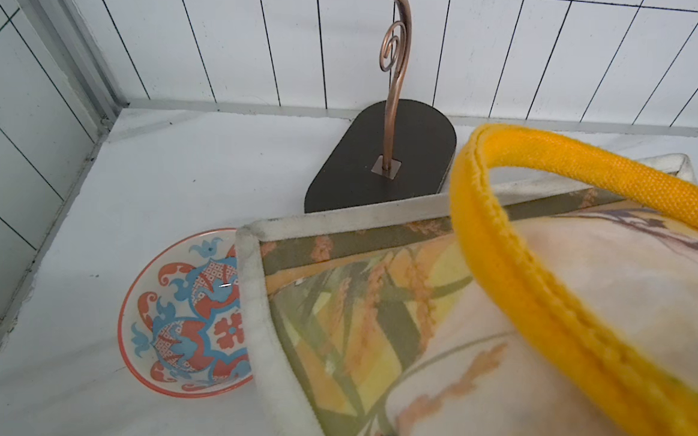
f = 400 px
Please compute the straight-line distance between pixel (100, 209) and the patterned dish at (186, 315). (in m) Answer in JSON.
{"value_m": 0.155}
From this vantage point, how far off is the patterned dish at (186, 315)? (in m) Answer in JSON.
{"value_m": 0.327}
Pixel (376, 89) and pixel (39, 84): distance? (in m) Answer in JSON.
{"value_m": 0.333}
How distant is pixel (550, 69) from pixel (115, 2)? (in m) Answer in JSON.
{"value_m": 0.464}
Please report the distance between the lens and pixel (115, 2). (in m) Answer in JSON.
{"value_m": 0.439}
